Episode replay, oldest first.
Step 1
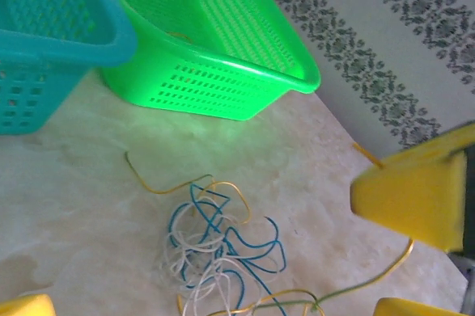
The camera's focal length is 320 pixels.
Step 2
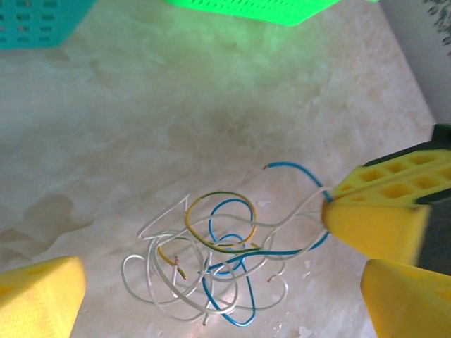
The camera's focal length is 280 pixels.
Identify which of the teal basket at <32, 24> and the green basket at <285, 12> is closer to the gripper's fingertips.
the teal basket
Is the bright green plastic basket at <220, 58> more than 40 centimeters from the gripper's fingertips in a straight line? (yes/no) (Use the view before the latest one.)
no
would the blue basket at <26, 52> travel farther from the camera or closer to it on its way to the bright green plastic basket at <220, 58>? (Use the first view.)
farther
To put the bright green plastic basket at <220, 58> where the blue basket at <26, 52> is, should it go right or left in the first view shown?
left
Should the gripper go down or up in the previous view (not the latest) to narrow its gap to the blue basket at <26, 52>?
up
